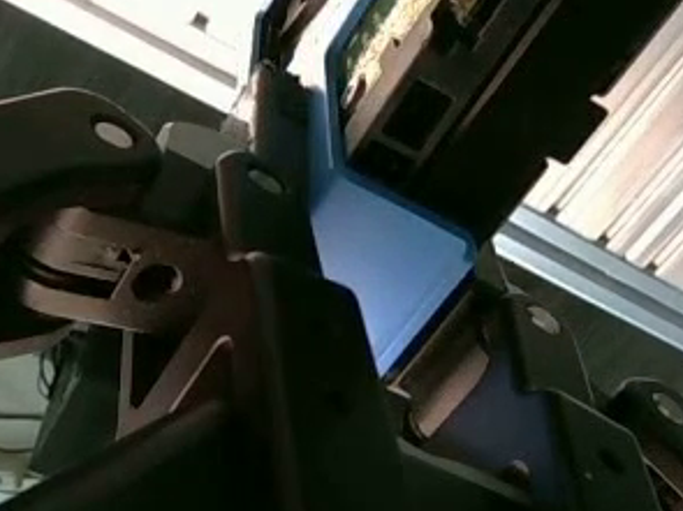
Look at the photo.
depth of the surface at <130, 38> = 487 mm
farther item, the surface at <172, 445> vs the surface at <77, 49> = The surface at <77, 49>
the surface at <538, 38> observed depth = 120 mm
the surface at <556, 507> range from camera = 93 mm
